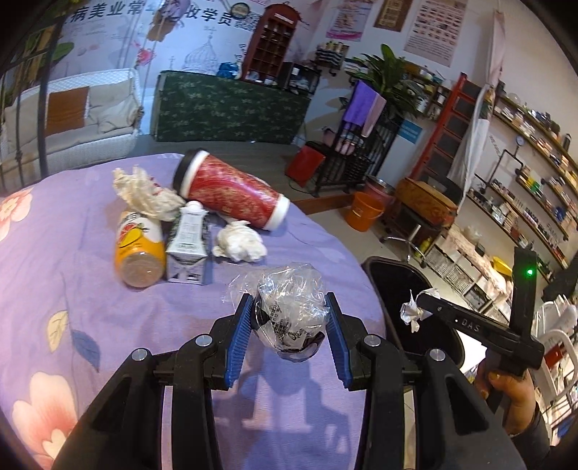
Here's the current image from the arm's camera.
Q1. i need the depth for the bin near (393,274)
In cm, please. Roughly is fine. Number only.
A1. 50

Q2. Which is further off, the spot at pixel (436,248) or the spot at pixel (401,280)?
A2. spot at pixel (436,248)

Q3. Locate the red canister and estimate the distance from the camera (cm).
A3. (231,188), 32 cm

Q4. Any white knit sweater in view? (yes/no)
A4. No

